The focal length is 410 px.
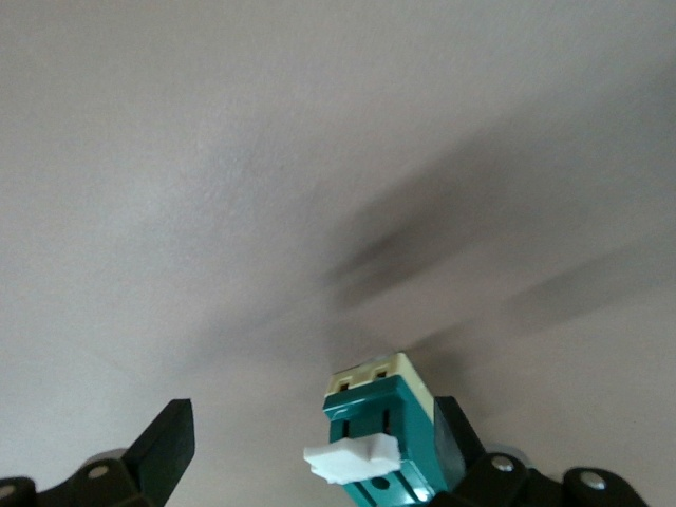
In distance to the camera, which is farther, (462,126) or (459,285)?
(459,285)

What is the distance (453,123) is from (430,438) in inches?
5.49

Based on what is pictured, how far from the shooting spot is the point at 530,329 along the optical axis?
18.1 centimetres

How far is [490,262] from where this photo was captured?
0.563ft

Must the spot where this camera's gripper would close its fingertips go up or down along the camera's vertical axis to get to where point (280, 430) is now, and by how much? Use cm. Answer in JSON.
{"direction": "down", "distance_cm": 4.7}

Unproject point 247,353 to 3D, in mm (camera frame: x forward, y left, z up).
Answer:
(227, 52, -54)

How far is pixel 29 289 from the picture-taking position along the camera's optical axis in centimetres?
24.7

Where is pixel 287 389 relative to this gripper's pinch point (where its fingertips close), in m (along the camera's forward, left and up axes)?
(0.068, 0.019, -0.016)

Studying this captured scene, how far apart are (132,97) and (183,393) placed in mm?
174

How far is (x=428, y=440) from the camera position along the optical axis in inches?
7.33

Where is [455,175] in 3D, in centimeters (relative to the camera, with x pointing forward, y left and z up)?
(16.0, -4.5, 3.1)

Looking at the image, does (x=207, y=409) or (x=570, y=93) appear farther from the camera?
(x=207, y=409)

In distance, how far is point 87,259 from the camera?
22.5 centimetres

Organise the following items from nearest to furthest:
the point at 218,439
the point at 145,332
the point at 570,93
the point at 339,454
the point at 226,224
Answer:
the point at 570,93 → the point at 339,454 → the point at 226,224 → the point at 145,332 → the point at 218,439

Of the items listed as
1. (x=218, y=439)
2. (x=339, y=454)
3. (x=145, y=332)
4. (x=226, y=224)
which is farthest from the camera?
(x=218, y=439)

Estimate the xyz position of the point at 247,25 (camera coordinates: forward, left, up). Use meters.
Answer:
(0.154, 0.035, 0.087)

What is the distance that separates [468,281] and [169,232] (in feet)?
0.48

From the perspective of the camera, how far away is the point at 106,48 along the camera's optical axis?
171 mm

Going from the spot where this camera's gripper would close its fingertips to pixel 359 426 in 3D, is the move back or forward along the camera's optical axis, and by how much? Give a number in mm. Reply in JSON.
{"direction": "forward", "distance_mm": 24}

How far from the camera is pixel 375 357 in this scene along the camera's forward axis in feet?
0.68

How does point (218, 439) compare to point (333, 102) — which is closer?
point (333, 102)

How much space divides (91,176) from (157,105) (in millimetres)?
57

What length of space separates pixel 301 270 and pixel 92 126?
0.12 meters

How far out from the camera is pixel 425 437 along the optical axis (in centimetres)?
18.6

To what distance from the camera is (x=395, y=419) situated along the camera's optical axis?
0.593 feet

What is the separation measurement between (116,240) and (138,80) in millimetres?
84

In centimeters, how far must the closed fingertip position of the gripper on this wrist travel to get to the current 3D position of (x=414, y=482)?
5.8
